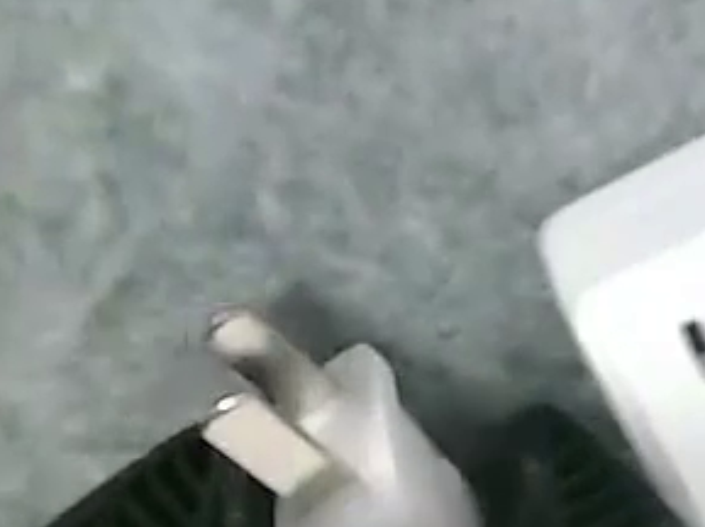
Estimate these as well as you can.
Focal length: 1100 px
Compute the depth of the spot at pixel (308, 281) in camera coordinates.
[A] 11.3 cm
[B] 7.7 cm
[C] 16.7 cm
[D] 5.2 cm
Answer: A
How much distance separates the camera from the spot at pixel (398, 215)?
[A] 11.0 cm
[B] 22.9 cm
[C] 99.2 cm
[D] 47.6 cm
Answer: A
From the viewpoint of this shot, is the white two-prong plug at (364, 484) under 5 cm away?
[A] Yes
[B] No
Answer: B
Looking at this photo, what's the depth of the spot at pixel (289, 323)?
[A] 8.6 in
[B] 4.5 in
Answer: B
